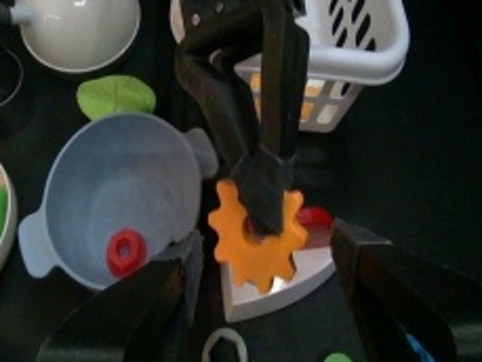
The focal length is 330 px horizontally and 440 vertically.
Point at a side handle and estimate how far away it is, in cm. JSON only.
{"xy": [38, 247], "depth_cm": 23.4}
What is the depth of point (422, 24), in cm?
47.2
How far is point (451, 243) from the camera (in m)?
0.342
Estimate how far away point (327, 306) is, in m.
0.298
